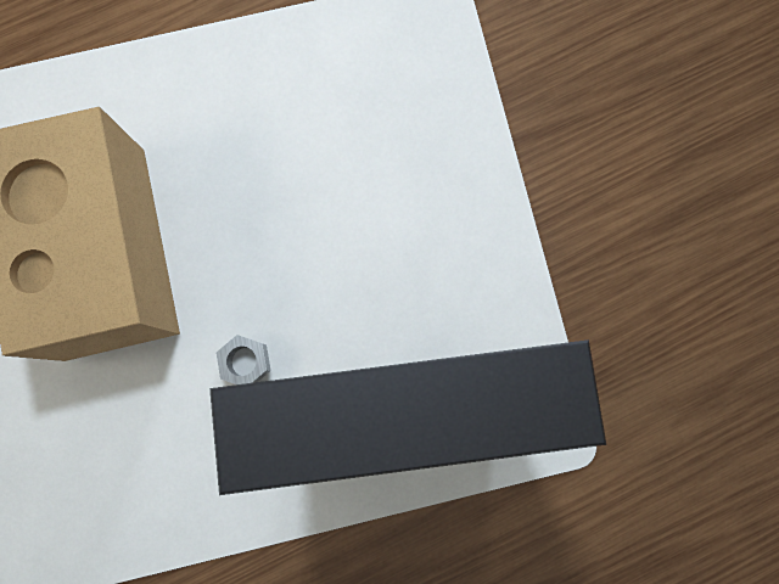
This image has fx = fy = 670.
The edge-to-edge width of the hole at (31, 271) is 0.8 inches.
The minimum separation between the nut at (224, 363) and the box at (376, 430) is 0.8 inches.
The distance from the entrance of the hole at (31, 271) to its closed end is 0.3 inches.
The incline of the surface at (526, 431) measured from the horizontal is 0°.
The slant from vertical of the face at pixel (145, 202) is 0°.
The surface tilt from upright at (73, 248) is 90°.
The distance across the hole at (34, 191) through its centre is 1.3 inches.
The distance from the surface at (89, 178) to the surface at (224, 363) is 4.6 inches.
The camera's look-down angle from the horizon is 82°.
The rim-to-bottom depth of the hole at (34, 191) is 0.3 inches.
